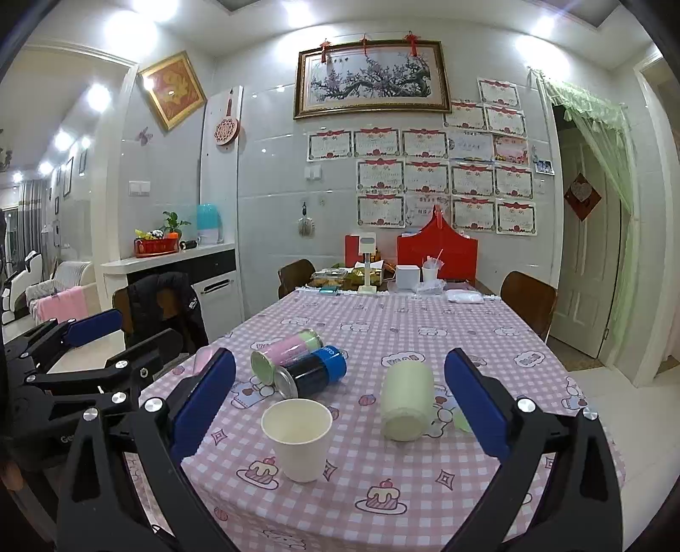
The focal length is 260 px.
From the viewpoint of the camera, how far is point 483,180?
49.21 inches

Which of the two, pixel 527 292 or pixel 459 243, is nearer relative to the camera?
pixel 527 292

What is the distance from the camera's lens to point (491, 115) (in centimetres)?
113.7

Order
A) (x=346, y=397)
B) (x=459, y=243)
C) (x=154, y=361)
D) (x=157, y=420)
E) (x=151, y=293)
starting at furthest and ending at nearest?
(x=459, y=243) → (x=151, y=293) → (x=346, y=397) → (x=154, y=361) → (x=157, y=420)

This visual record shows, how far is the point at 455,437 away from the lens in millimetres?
286

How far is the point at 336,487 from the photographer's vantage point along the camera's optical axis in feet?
0.740

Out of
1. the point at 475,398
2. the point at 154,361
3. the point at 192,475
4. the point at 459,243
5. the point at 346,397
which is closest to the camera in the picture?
the point at 475,398

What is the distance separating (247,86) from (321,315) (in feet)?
5.798

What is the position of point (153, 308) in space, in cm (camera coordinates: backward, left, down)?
(-90.5, 78.3, 12.8)

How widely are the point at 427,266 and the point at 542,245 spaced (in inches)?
34.55

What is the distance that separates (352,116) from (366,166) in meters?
0.342

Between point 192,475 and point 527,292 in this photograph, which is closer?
point 192,475

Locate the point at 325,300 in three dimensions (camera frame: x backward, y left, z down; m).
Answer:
(-0.923, 0.045, 0.081)

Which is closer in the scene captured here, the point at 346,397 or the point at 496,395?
the point at 496,395

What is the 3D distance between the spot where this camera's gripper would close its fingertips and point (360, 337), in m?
0.515

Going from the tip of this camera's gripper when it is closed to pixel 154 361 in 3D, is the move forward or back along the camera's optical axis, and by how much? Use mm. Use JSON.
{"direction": "back", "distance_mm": 23}

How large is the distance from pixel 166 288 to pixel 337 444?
3.448ft

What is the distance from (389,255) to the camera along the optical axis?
1.480 metres

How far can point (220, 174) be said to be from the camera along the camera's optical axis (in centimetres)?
161.2

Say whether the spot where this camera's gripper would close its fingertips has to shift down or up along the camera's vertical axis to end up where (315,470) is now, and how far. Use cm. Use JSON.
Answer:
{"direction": "down", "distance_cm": 17.4}

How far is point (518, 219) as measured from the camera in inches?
48.69

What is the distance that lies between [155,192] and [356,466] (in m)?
1.723

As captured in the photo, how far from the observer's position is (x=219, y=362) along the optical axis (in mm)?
96

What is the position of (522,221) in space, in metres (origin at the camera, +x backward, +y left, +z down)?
(-1.231, -1.068, -0.328)

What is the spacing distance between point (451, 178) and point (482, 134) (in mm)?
355

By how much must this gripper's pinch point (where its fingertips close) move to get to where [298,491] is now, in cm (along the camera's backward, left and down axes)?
(-8.9, 4.5, 20.0)

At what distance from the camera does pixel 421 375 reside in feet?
1.103
